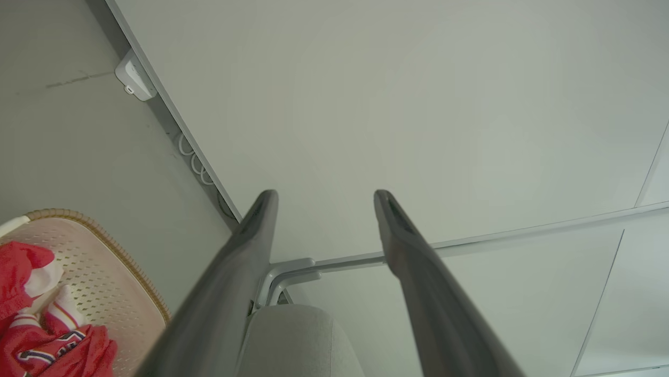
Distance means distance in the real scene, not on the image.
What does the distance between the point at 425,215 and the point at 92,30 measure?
939mm

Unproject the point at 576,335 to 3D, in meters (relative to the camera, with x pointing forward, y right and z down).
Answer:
(1.139, 1.086, 0.661)

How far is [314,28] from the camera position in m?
0.52

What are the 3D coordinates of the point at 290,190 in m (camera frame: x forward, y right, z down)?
(0.757, -0.128, 0.004)

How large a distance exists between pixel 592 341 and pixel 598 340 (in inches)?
0.96

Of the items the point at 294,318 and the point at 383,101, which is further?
the point at 294,318

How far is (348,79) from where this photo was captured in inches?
22.61

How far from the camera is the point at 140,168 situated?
1.937ft

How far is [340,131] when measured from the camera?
64.7 centimetres

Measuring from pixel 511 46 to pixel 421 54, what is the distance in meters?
0.18

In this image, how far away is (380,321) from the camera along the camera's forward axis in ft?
3.73

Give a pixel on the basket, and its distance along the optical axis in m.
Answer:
[105,262], 0.366 m

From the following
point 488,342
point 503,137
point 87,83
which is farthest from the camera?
point 503,137

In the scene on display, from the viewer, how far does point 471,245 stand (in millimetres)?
852

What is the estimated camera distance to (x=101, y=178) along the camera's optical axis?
50.1 cm

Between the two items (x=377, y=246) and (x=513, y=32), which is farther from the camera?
(x=377, y=246)

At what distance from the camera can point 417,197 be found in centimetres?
75.3

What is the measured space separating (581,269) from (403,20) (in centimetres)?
103.2
